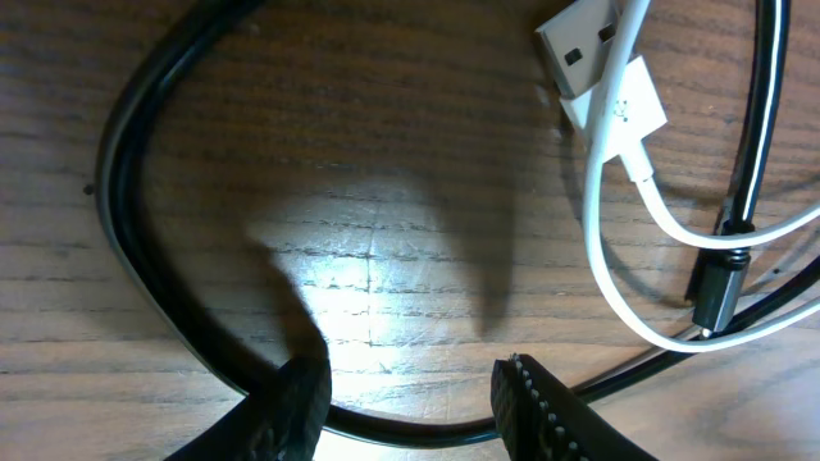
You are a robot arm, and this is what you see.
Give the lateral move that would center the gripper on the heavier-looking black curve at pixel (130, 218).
Left: 45 mm

